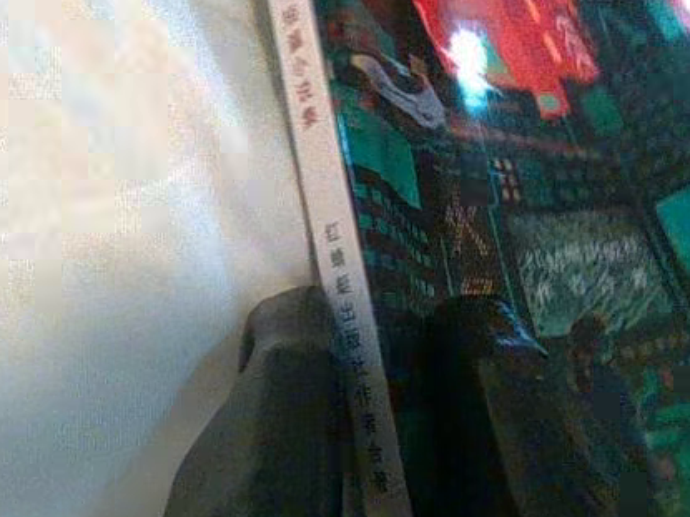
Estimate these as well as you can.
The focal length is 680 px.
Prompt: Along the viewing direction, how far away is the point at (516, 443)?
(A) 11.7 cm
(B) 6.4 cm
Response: B

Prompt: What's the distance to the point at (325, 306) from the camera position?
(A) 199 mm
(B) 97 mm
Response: B

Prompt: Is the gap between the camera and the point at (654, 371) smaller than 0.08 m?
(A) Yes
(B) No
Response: B

